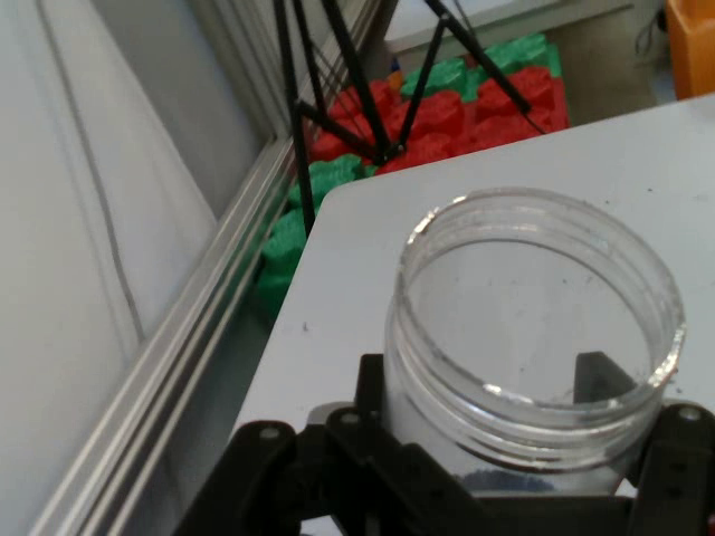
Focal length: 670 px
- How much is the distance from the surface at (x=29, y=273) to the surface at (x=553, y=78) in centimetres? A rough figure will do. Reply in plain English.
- The actual distance between the surface at (x=29, y=273) and the surface at (x=553, y=78) is close to 83 centimeters.
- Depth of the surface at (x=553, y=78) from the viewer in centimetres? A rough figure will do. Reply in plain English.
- The surface at (x=553, y=78) sits 110 centimeters from the camera.
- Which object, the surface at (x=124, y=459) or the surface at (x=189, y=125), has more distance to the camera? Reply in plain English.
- Between the surface at (x=124, y=459) and the surface at (x=189, y=125), the object deeper in the scene is the surface at (x=189, y=125).
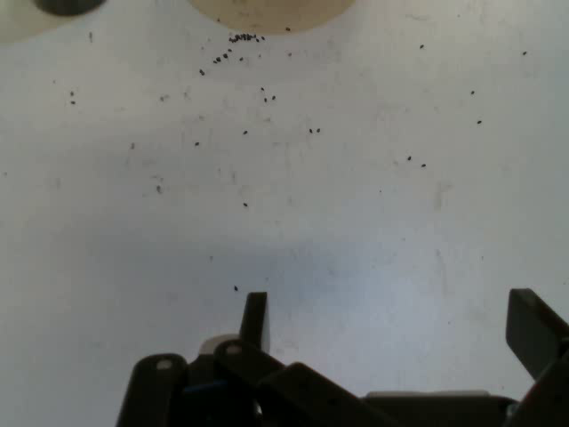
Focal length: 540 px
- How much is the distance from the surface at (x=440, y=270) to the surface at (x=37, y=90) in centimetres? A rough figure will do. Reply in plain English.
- The actual distance between the surface at (x=440, y=270) and the surface at (x=37, y=90) is close to 30 centimeters.
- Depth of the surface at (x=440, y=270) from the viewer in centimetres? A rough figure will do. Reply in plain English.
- The surface at (x=440, y=270) sits 34 centimeters from the camera.
